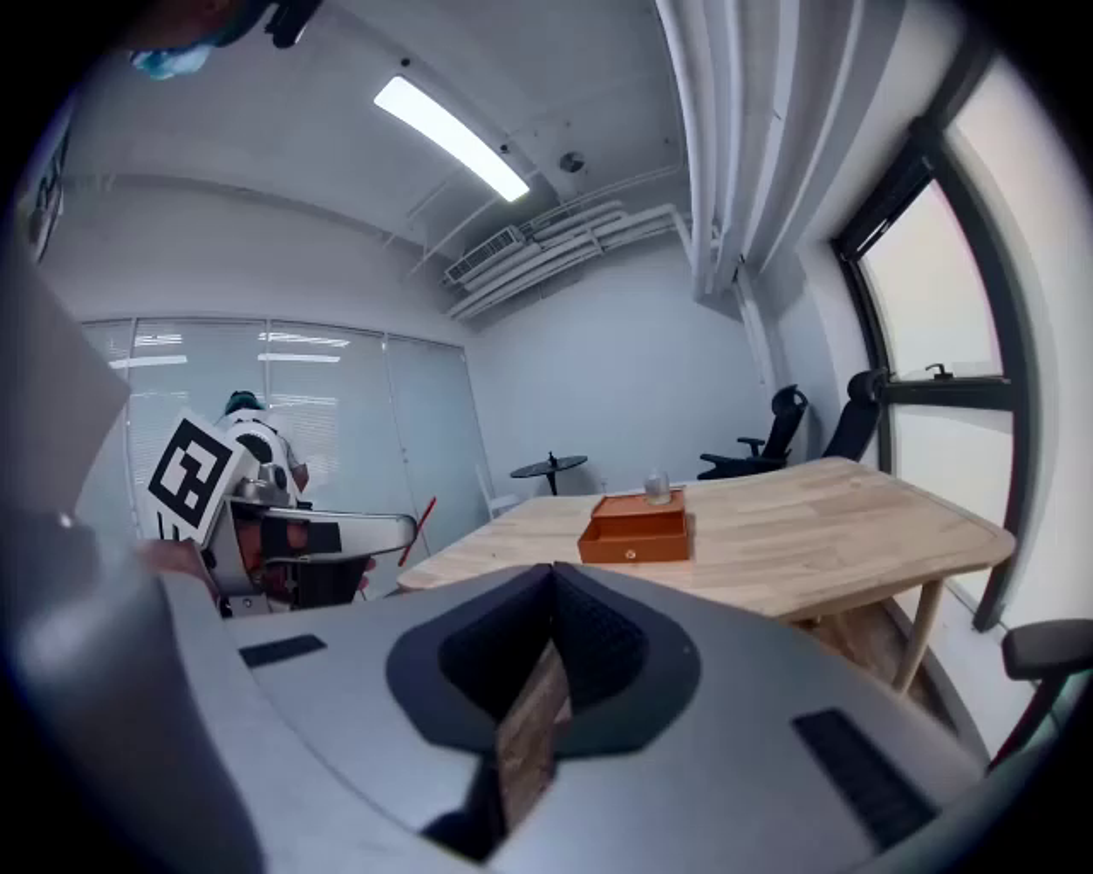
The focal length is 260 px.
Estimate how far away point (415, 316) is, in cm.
251.8
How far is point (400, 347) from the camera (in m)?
2.35
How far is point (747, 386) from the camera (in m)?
1.96
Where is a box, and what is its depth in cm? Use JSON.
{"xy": [627, 530], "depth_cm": 63.0}
